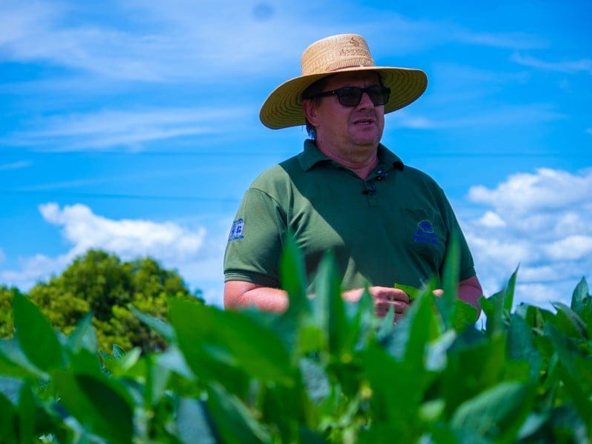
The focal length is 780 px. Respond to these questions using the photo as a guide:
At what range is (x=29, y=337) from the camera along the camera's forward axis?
0.90 m

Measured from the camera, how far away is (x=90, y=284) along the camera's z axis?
50.8ft

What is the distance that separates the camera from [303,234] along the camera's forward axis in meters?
4.13

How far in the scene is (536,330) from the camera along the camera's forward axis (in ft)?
4.04

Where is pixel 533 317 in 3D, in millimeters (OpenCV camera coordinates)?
(396, 160, 1298)

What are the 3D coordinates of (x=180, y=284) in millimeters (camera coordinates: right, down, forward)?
(-2338, 1262, 15733)

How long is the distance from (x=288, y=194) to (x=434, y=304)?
3.21m

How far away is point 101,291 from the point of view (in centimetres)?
1542

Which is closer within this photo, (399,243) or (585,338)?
(585,338)

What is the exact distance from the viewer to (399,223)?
4.31 metres

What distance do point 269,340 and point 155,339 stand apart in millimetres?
13871

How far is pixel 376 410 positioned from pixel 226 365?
0.49 ft

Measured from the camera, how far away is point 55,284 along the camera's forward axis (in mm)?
15662

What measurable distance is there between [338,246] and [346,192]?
1.26 ft

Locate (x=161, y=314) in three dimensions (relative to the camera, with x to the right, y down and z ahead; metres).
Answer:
(-2.25, 1.56, 13.07)

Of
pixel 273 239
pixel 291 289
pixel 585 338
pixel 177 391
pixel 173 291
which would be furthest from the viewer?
pixel 173 291

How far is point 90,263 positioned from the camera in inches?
611

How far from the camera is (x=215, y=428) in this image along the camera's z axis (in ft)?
2.50

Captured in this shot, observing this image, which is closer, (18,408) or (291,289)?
(291,289)

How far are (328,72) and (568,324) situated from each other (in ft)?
11.7

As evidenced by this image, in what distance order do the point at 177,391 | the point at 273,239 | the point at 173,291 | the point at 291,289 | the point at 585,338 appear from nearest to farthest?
the point at 291,289
the point at 177,391
the point at 585,338
the point at 273,239
the point at 173,291

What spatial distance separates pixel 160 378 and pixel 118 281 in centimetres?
1534

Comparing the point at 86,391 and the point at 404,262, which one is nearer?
the point at 86,391
